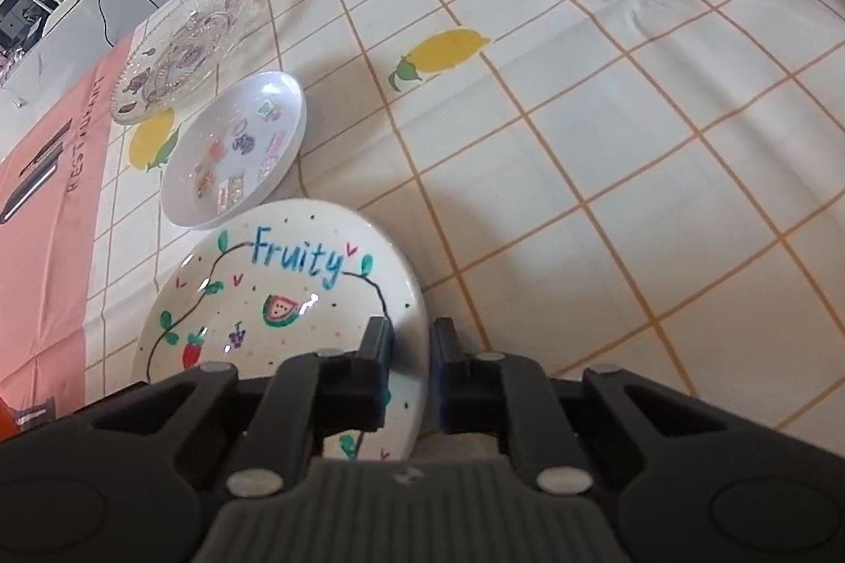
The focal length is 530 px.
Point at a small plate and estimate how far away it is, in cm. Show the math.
Position in the image: (241, 146)
Edge pixels: (174, 224), (297, 82)
Size in pixels = sqrt((297 - 174)**2 + (224 - 82)**2) = 188 px
Actual size ~ 9.5 cm
Distance from the camera = focal length * actual size / size in pixels = 530 * 9.5 / 188 = 26.8 cm
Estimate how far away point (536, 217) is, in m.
0.179
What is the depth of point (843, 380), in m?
0.105
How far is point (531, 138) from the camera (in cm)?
19.7
